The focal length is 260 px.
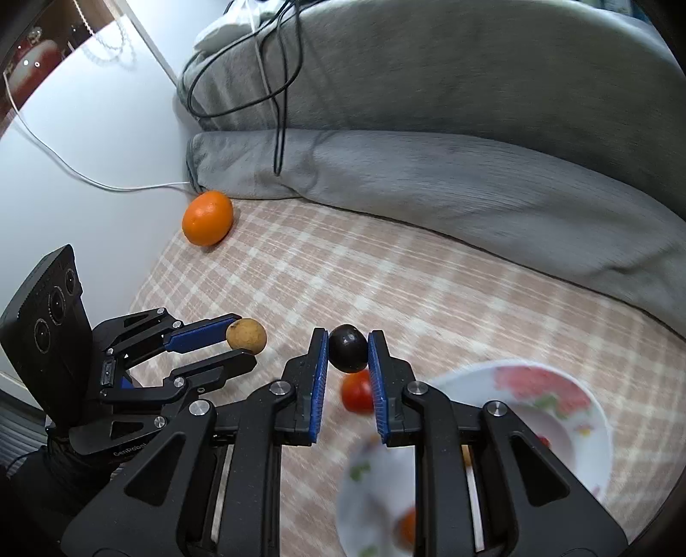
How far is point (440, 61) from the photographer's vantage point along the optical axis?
0.133 m

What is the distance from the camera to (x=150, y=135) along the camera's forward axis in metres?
0.300

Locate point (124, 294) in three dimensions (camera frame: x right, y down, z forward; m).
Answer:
(-0.373, 0.041, 0.330)

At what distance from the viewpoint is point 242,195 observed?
340 mm

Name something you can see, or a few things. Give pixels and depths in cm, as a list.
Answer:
- large orange [207, 218]: 28.4 cm
- grey blanket [428, 172]: 19.0 cm
- red tomato [357, 390]: 15.5 cm

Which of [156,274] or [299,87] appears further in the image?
[156,274]

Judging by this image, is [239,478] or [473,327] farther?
[473,327]

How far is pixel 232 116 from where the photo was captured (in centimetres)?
31.1

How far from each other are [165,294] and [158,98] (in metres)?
0.320

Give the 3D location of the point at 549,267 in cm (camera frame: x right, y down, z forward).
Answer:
(16.0, -0.3, 16.1)

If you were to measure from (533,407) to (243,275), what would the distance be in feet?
0.945

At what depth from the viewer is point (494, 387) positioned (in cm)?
12.7

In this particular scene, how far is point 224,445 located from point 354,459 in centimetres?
9.3

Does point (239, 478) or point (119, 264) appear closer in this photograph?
point (239, 478)

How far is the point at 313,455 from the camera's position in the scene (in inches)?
6.30

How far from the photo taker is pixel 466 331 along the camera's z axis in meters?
0.174

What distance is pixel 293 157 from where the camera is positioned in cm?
26.4

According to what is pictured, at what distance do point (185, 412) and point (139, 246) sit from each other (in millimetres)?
422
